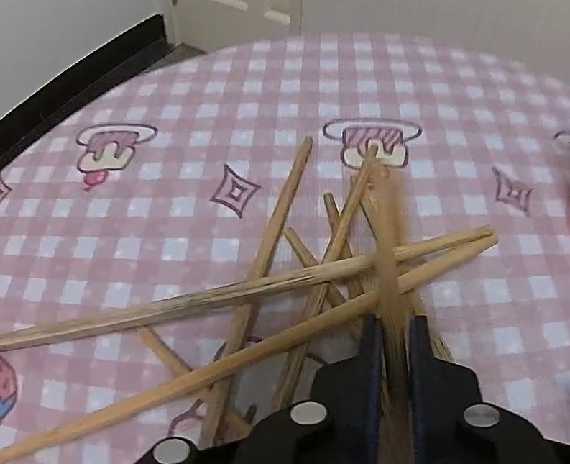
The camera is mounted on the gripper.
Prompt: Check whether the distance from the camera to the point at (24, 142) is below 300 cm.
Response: yes

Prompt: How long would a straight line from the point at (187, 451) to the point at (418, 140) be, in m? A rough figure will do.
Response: 0.21 m

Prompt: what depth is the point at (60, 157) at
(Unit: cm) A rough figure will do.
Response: 24 cm

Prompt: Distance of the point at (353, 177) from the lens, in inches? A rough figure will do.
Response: 9 in

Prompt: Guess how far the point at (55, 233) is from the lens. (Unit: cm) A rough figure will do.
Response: 21 cm

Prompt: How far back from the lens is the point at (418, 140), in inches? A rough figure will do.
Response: 9 in

